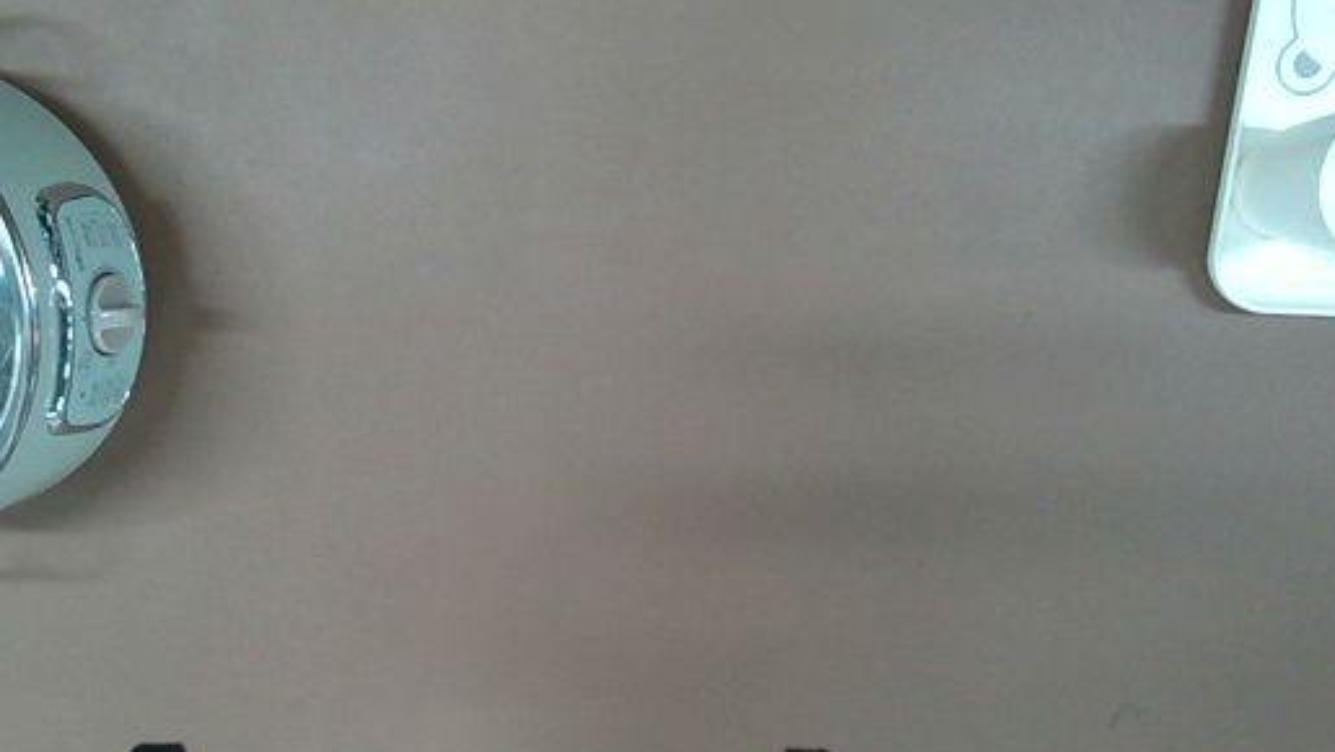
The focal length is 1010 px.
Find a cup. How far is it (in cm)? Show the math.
Position in the image: (1302, 177)
Endpoints: (1302, 125), (1302, 242)
Apparent size = 242 - 125 = 117 px
Physical size ≈ 5.7 cm
Depth = focal length * physical size / apparent size = 1010 * 5.7 / 117 = 49.2 cm
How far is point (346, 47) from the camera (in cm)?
54.4
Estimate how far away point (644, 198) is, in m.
0.556
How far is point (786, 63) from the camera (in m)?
0.539
